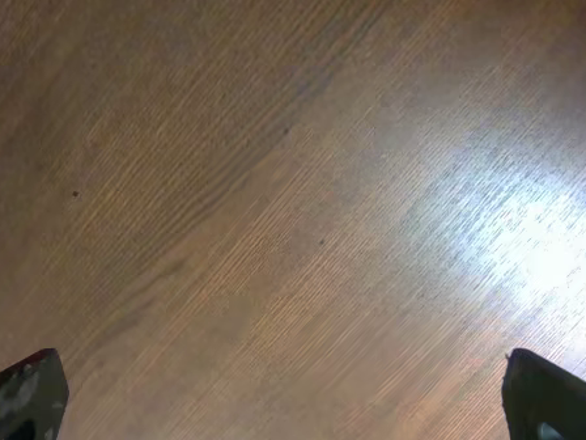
(1) How far away does point (41,304) sit from the point where this was shot?
Solution: 287 mm
(2) Guess how far point (179,77) is from the lens.
Solution: 264 mm
(3) Length of the straight line joining point (179,77) and point (13,59)?
Solution: 99 mm
(4) How far from point (546,304) is point (557,72)?
Solution: 173 mm
